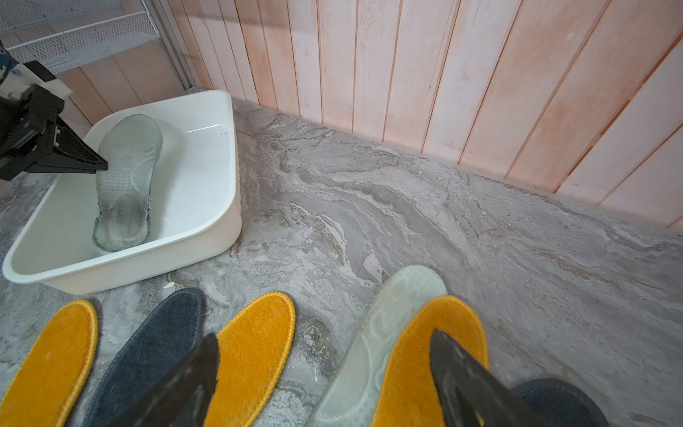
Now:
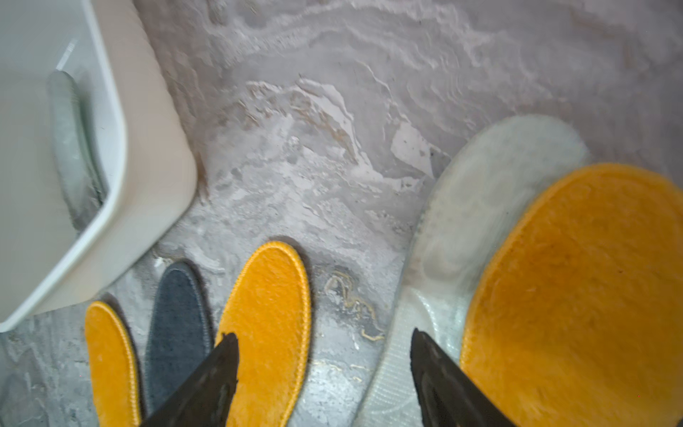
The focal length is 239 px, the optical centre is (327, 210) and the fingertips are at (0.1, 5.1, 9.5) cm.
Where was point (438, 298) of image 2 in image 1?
[375, 346]
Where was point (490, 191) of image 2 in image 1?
[407, 295]
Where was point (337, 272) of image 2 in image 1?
[315, 324]
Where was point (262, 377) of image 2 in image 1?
[236, 388]
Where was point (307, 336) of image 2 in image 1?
[282, 362]
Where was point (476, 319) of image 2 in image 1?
[393, 358]
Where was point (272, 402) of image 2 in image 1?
[238, 411]
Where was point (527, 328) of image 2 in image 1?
[417, 367]
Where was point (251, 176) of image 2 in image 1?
[275, 250]
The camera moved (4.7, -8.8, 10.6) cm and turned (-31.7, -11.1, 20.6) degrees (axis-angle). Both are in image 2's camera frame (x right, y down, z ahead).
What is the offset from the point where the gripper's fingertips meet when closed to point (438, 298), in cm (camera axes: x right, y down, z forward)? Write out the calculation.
In image 1: (375, 346)
Lens distortion: small
Without the rotation = (375, 346) rotated by (31.7, 11.1, -20.6) degrees = (438, 176)
Shift in y = 176 − 298 = -122 px
Pixels from centre = 176 − 210 = -34 px
Depth = (focal length × move down − pixels from centre × move ahead) ÷ shift = (239 × (-8.8) − (-34) × 10.6) ÷ (-122) = (-2103.2 − (-360.4)) ÷ (-122) = -1742.8 ÷ (-122) = 14.3 cm
Right of the camera ≈ 6.6 cm
Down from the camera ≈ 4.9 cm
From the fingertips = (right, down, depth) − fingertips = (6.6, 4.9, 14.3) − (0.1, 5.1, 9.5) = (6.5, -0.2, 4.8) cm
If I closed now, would that point be between the fingertips? no
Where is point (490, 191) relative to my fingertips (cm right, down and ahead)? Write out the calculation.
In image 1: (407, 295)
Lens distortion: small, but non-square pixels can throw off triangulation
Estimated depth ≈ 12.7 cm
Right of the camera = (x − centre x) × depth ÷ focal length = (490 − 327) × 12.7 ÷ 239 = 8.7 cm
Down from the camera = (y − centre y) × depth ÷ focal length = (191 − 210) × 12.7 ÷ 239 = -1.0 cm
From the fingertips = (right, down, depth) − fingertips = (8.7, -1.0, 12.7) − (0.1, 5.1, 9.5) = (8.6, -6.1, 3.2) cm
If I closed now, would that point be between the fingertips? no
